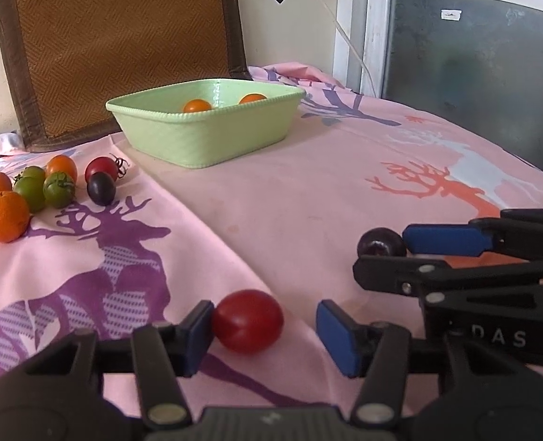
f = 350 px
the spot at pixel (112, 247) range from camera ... 19.7 cm
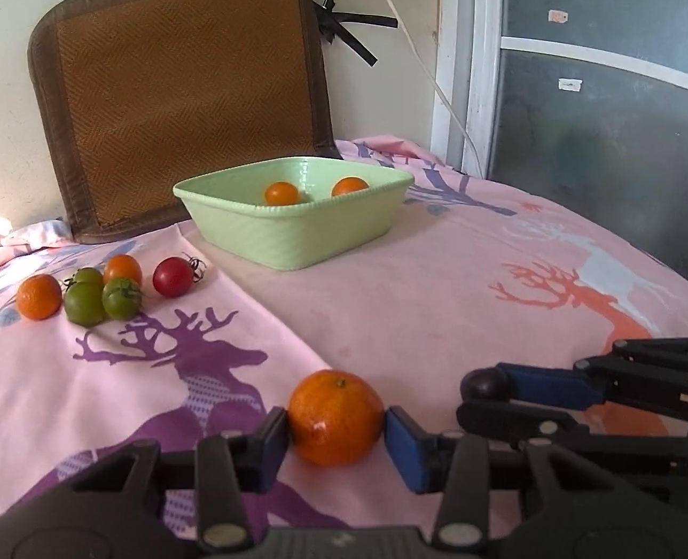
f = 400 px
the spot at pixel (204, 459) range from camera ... 8.2 cm
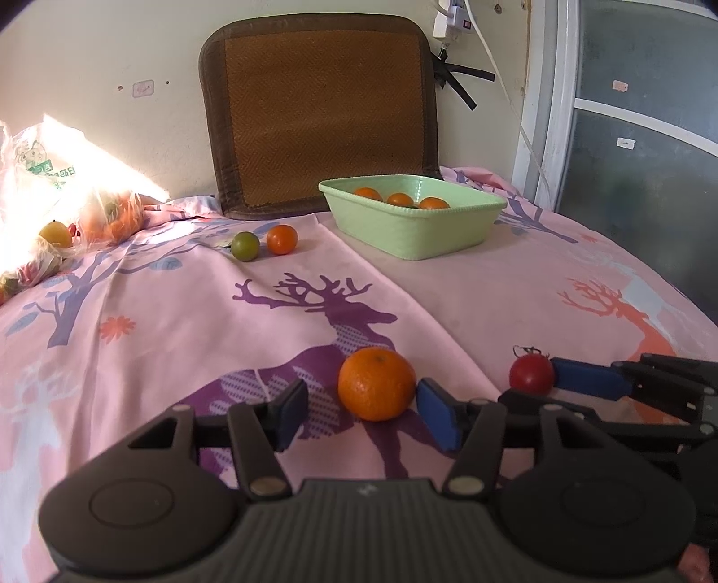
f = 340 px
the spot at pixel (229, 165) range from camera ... 44.0 cm
